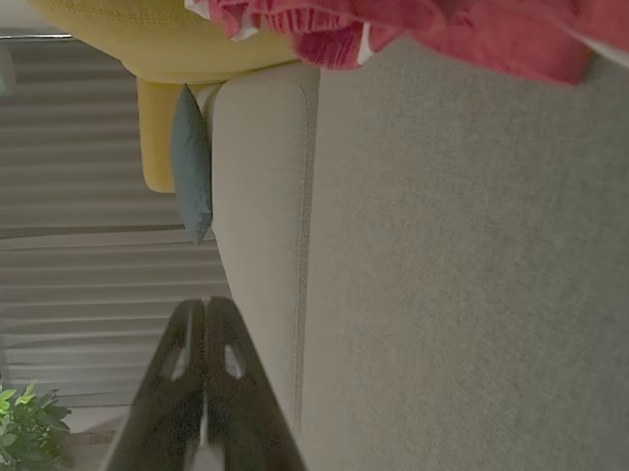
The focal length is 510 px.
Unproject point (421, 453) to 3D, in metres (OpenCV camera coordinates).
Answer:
(0.049, 0.101, 0.241)

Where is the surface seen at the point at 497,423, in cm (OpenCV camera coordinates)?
(6.5, 6.8, 19.4)

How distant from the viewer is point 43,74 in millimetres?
3341

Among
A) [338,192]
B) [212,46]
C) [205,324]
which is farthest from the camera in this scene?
[212,46]

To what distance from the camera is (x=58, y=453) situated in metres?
3.29

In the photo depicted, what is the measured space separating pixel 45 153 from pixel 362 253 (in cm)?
380.3

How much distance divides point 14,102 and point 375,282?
3.87 metres

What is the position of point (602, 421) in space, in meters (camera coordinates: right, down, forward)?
(0.080, 0.053, 0.156)

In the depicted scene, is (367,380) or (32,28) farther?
(32,28)

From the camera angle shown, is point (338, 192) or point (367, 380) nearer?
point (367, 380)

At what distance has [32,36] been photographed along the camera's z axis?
325.0cm

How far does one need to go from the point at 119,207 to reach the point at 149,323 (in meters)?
1.00

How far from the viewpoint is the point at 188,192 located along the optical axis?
5.904 ft

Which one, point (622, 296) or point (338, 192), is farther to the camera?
point (338, 192)

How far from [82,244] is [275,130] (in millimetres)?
3461

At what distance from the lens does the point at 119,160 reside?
3640 mm

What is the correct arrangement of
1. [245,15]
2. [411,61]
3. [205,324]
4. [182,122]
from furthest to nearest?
1. [182,122]
2. [411,61]
3. [245,15]
4. [205,324]

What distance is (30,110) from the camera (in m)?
3.38

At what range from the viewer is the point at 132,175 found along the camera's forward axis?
12.107ft

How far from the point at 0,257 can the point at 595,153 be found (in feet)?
13.83

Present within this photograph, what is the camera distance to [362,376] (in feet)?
1.01

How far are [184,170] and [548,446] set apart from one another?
5.753ft

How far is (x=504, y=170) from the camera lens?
191mm
